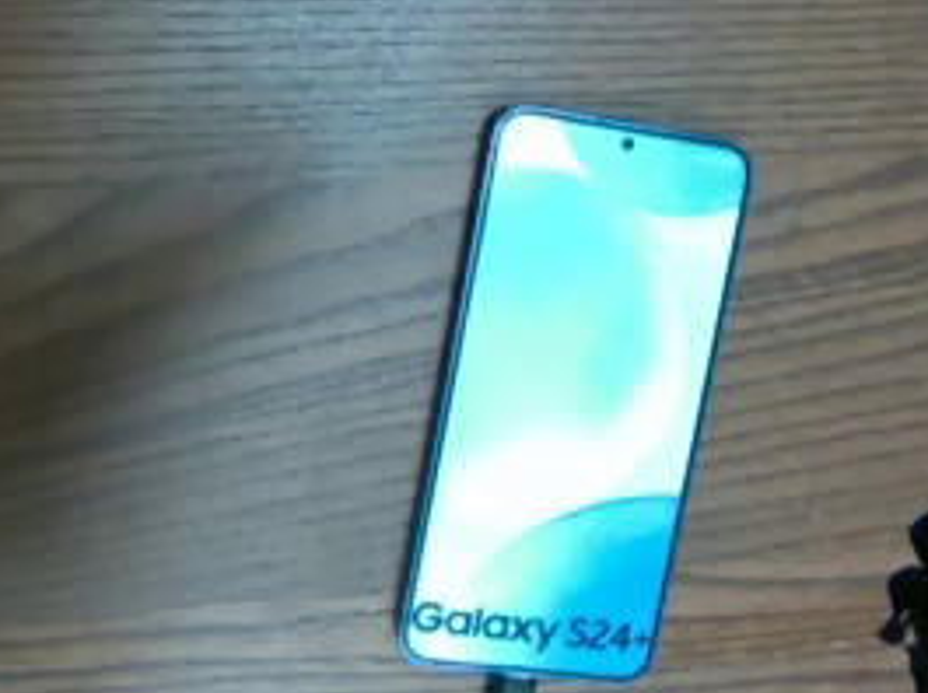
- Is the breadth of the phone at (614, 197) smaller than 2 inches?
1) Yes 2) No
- 2
